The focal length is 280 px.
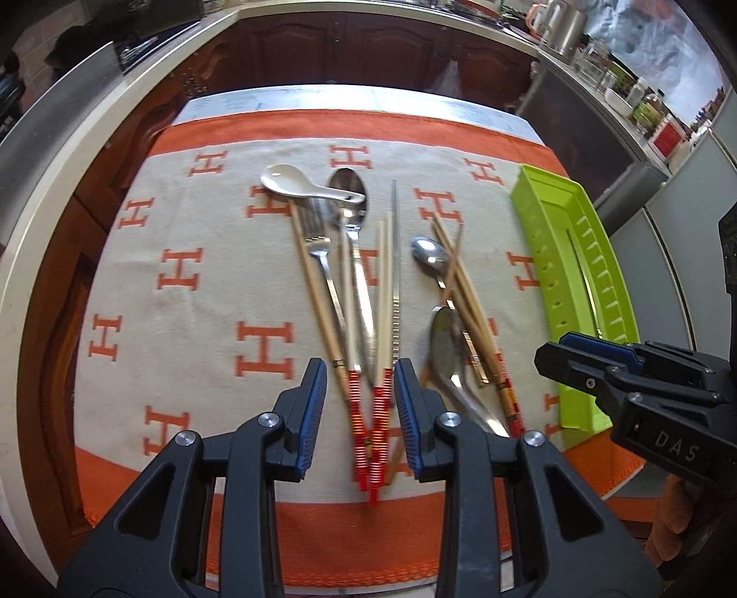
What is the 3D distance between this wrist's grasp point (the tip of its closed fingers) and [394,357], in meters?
0.09

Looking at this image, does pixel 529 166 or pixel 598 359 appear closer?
pixel 598 359

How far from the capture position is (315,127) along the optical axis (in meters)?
0.32

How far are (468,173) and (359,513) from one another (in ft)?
1.22

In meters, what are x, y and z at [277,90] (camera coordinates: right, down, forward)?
(-0.142, -0.335, 0.376)

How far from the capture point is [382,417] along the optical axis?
18.4 centimetres

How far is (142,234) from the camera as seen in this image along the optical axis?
234mm

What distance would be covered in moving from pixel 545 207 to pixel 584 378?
296 millimetres

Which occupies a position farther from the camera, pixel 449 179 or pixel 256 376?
pixel 449 179

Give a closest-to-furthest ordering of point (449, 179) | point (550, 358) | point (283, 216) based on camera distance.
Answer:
point (550, 358), point (283, 216), point (449, 179)

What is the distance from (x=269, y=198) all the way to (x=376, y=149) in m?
0.14

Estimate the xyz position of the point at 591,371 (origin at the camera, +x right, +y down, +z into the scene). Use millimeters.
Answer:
(109, 39, 97)

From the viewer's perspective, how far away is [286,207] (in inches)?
10.35

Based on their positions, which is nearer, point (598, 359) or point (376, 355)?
point (598, 359)

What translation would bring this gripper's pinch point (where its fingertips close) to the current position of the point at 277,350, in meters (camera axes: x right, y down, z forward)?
(-0.063, 0.012, 0.075)

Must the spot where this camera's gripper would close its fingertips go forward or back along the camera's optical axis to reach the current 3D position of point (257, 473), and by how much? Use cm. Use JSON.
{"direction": "back", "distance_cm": 7.4}

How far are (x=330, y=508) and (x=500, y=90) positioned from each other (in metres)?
1.30

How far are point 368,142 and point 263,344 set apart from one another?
26.4cm

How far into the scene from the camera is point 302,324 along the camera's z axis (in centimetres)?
21.6

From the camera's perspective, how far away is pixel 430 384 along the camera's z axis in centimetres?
20.5

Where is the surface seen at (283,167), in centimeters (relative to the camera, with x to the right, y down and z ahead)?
(-8.3, -13.1, 27.7)

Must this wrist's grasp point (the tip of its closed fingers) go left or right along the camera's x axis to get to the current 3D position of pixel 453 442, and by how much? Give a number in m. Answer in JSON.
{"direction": "right", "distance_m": 0.027}

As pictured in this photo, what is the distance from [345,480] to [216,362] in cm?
13.1

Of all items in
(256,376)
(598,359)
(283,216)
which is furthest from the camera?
(283,216)

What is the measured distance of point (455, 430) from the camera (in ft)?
0.24

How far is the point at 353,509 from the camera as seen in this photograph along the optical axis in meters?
0.16

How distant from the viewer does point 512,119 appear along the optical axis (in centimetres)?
42.8
